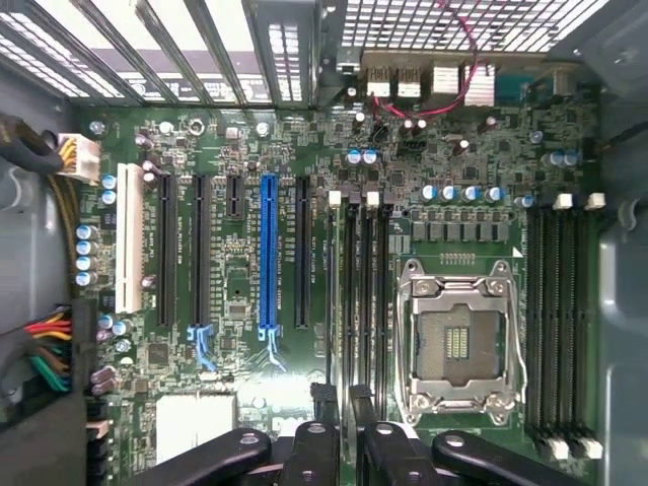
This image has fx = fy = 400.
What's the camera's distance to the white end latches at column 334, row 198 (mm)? Its depth is about 229 millimeters.
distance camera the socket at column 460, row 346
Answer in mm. The camera is 246 millimeters from the socket at column 460, row 346.
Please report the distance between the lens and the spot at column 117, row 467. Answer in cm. Depth: 23.9 centimeters.
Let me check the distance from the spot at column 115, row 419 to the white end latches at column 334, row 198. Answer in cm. Somewhere around 18.9 centimeters.
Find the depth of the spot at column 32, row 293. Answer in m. The spot at column 32, row 293 sits about 0.211 meters away.
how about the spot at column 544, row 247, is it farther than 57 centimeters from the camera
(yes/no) No.
